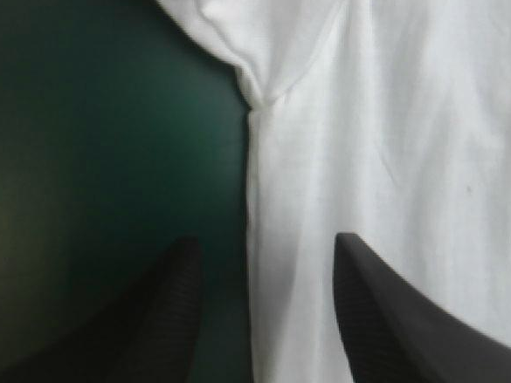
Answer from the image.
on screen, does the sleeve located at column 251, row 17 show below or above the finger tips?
Above
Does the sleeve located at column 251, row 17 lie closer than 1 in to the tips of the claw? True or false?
False
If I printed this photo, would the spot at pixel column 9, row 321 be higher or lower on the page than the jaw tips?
Lower
